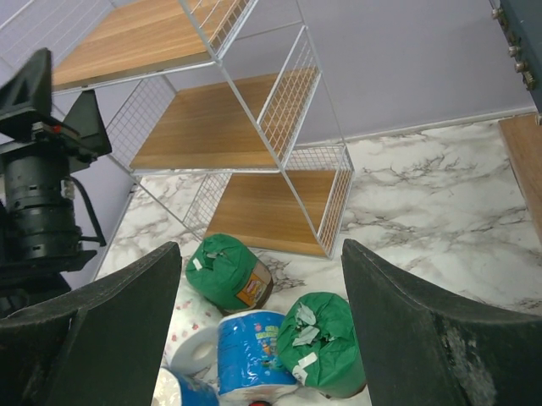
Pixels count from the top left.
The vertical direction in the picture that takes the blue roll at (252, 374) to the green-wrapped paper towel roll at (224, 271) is up.
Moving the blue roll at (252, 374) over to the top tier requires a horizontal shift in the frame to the left.
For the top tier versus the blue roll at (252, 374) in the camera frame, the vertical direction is up.
